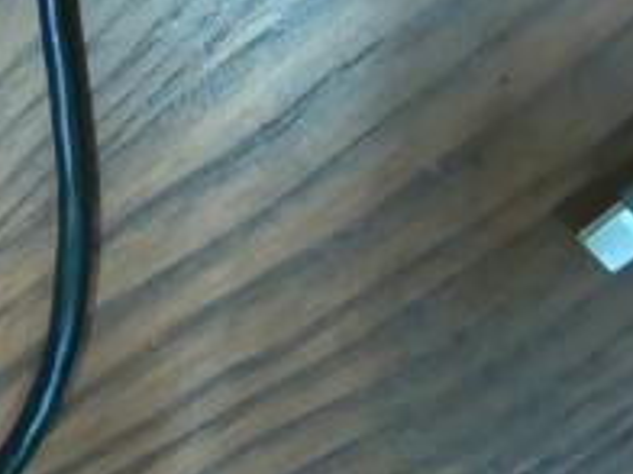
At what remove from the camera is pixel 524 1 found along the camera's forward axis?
140mm

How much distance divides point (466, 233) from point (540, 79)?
0.072 feet

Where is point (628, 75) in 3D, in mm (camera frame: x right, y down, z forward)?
(38, -20, 140)

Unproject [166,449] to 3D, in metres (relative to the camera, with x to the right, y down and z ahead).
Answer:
(-0.023, 0.033, 0.158)

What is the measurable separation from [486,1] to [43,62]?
0.201 feet

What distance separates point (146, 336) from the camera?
0.155 m

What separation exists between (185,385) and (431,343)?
0.036 m

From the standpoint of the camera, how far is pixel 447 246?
0.482 feet

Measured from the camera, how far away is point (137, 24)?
14.7 centimetres

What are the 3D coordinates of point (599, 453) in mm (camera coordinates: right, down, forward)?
(38, 30, 149)

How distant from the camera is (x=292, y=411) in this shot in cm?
15.4

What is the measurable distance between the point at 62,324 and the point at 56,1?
0.154ft

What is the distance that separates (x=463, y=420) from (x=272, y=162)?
0.045m

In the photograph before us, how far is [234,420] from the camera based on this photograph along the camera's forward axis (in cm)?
15.5

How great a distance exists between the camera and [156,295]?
6.04 inches

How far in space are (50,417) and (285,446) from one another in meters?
0.037

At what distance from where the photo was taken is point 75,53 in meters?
0.148

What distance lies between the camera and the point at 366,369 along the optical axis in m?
0.152
